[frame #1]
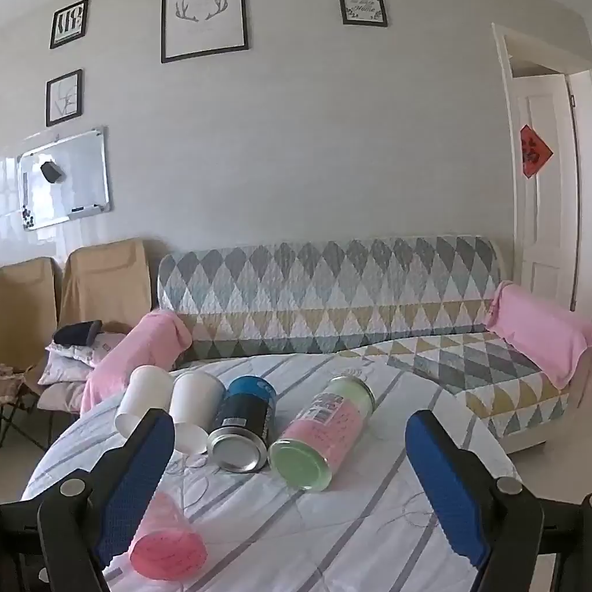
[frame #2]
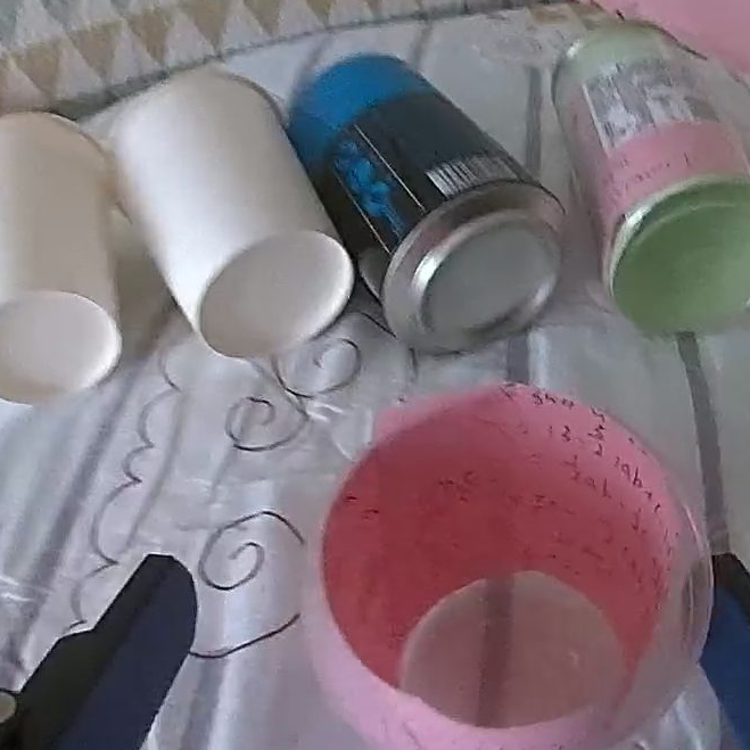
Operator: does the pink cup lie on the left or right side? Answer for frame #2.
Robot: right
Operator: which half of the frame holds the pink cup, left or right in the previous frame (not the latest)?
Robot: left
